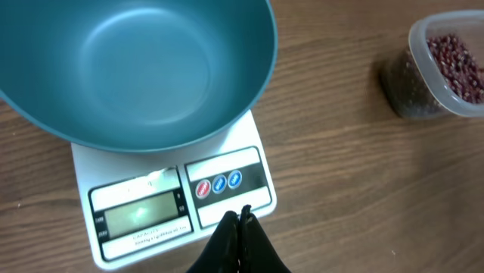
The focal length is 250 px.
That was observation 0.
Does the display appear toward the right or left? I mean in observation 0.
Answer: left
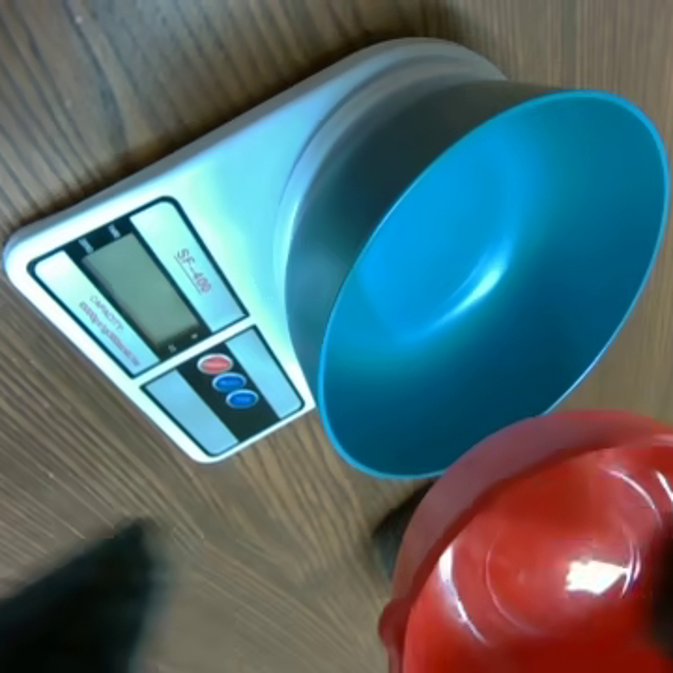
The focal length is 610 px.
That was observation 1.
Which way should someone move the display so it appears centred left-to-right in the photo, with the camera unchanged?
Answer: right
